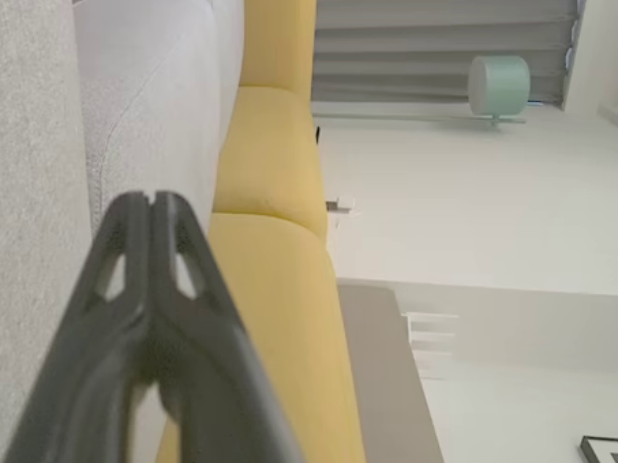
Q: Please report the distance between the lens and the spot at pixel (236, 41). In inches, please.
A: 86.0 in
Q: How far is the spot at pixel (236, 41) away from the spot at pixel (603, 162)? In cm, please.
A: 182.1 cm
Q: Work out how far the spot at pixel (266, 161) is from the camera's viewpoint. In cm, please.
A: 207.5 cm
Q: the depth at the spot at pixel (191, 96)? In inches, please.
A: 41.3 in
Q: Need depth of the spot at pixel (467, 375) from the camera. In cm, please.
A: 221.6 cm
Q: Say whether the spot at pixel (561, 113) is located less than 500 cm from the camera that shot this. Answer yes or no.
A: Yes
